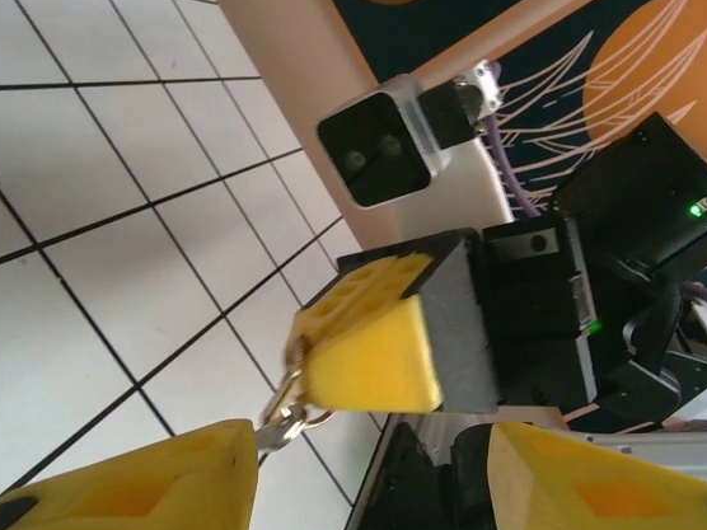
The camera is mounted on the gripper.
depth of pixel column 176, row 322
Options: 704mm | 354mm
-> 354mm
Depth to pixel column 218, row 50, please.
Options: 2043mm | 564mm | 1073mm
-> 564mm
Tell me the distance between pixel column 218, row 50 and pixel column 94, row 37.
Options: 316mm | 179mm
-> 179mm
